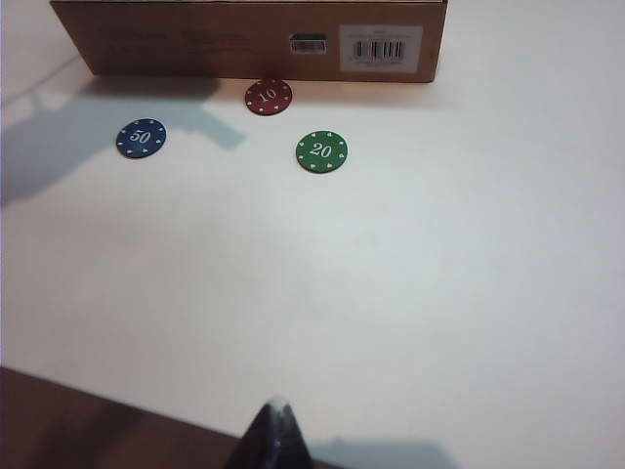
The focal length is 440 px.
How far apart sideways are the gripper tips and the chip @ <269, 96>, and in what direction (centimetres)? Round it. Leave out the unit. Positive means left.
+4
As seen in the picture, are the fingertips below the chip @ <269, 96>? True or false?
true
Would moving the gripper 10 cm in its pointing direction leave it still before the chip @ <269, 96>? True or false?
true
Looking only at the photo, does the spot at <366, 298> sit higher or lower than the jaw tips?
higher
